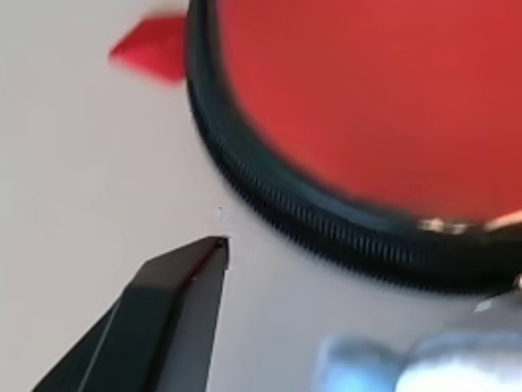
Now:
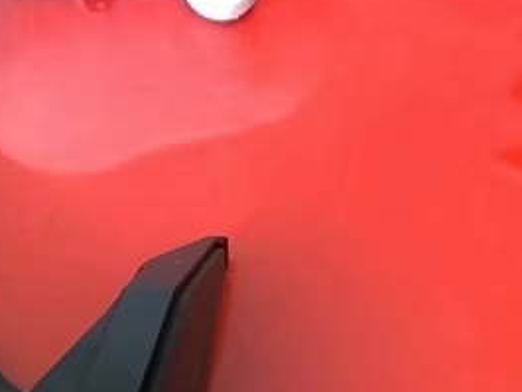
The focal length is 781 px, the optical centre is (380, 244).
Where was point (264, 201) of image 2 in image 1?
[408, 57]
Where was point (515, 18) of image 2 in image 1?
out of view
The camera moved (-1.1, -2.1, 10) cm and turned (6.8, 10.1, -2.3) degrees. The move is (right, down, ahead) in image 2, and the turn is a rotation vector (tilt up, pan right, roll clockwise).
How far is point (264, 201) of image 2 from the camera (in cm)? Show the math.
In image 1: (408, 57)
Lens distortion: small
Corrected for the turn = (408, 57) rotated by (-6.8, -10.1, 2.3) degrees = (276, 150)
Parallax in y = 150 - 201 = -51 px
Pixels from centre = 150 - 244 = -94 px
Depth = (focal length * move down - pixels from centre * move ahead) / parallax = (781 * (-2.1) - (-94) * 10) / (-51) = (-1640.1 - (-940)) / (-51) = -700.1 / (-51) = 13.7 cm
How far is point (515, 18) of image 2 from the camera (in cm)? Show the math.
In image 1: out of view, so can't triangulate
Depth by eye ≈ 15.7 cm
